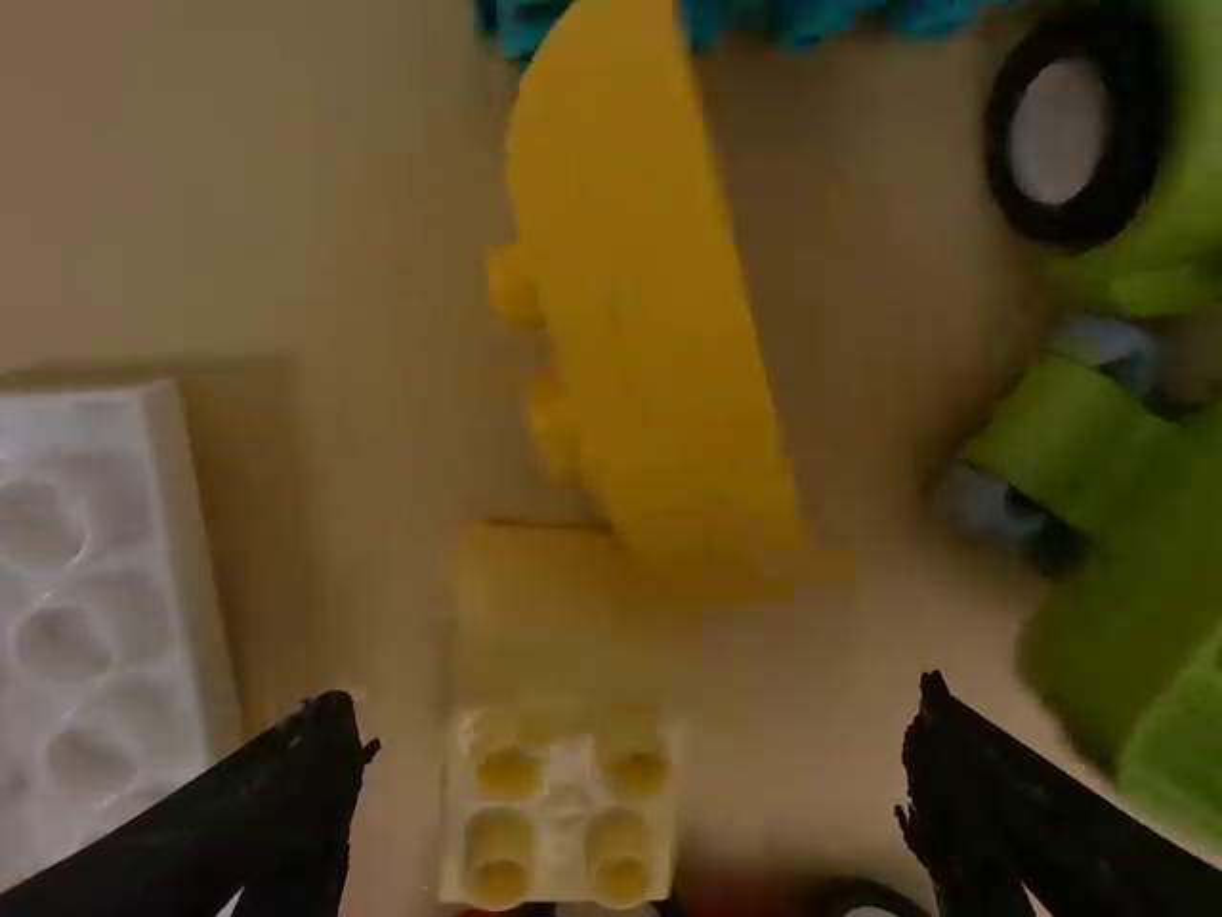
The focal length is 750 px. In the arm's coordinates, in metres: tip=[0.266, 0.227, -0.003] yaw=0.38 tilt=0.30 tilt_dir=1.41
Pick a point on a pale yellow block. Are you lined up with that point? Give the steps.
Pale yellow block: at (560, 812)
Where the gripper would land: (609, 663)
Gap right in the picture ≈ -0.009 m
Gap up in the picture ≈ -0.019 m
Picture right, in the arm's axes = (cos(yaw), sin(yaw)) = (cos(0.38), sin(0.38)) = (0.929, 0.371)
Picture up, in the arm's axes = (-sin(yaw), cos(yaw)) = (-0.371, 0.929)
Move = gap right · picture right + gap up · picture up = -0.009 · (0.929, 0.371) + (-0.019) · (-0.371, 0.929) = (-0.001, -0.021) m
Goal = tip + move = (0.266, 0.227) + (-0.001, -0.021) = (0.265, 0.206) m
Length of the move = √((-0.001)² + (-0.021)²) = 0.021 m
Lined up (within 0.02 m)? 0.021 ≥ 0.02, so no
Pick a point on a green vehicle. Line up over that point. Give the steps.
Green vehicle: at (1125, 535)
Where the gripper would land: (609, 663)
Gap right in the picture ≈ 0.066 m
Gap up in the picture ≈ 0.024 m
Picture right, in the arm's axes = (cos(yaw), sin(yaw)) = (cos(0.38), sin(0.38)) = (0.929, 0.371)
Picture up, in the arm's axes = (-sin(yaw), cos(yaw)) = (-0.371, 0.929)
Move = gap right · picture right + gap up · picture up = 0.066 · (0.929, 0.371) + 0.024 · (-0.371, 0.929) = (0.052, 0.047) m
Goal = tip + move = (0.266, 0.227) + (0.052, 0.047) = (0.318, 0.274) m
Length of the move = √(0.052² + 0.047²) = 0.070 m
Already lined up (within 0.02 m)? 0.070 ≥ 0.02, so no
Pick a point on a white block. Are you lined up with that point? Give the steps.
White block: at (96, 610)
Where the gripper would land: (609, 663)
Gap right in the picture ≈ -0.070 m
Gap up in the picture ≈ 0.014 m
Picture right, in the arm's axes = (cos(yaw), sin(yaw)) = (cos(0.38), sin(0.38)) = (0.929, 0.371)
Picture up, in the arm's axes = (-sin(yaw), cos(yaw)) = (-0.371, 0.929)
Move = gap right · picture right + gap up · picture up = -0.070 · (0.929, 0.371) + 0.014 · (-0.371, 0.929) = (-0.070, -0.013) m
Goal = tip + move = (0.266, 0.227) + (-0.070, -0.013) = (0.196, 0.214) m
Length of the move = √((-0.070)² + (-0.013)²) = 0.071 m
Lined up (within 0.02 m)? 0.071 ≥ 0.02, so no
